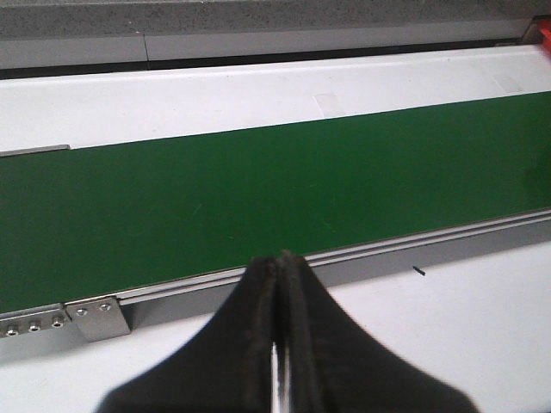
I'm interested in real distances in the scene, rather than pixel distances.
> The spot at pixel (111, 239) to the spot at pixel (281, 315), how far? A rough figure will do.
10 inches.
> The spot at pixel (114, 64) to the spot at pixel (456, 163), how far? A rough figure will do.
17 inches.
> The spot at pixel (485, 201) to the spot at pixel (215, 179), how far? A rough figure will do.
10 inches.
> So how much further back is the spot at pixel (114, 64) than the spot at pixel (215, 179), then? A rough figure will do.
7 inches.
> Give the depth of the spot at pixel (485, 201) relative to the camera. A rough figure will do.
15 inches.
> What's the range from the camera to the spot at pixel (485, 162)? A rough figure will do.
16 inches.
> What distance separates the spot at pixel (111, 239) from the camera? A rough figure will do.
13 inches.
